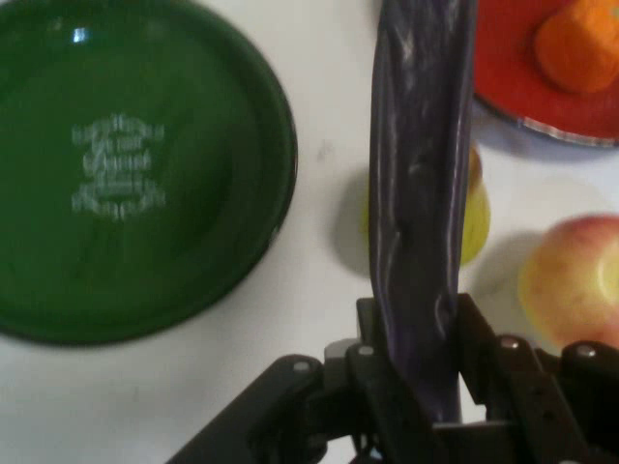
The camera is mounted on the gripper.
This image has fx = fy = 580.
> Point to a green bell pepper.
Not in the image
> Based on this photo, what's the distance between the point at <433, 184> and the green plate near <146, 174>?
240 mm
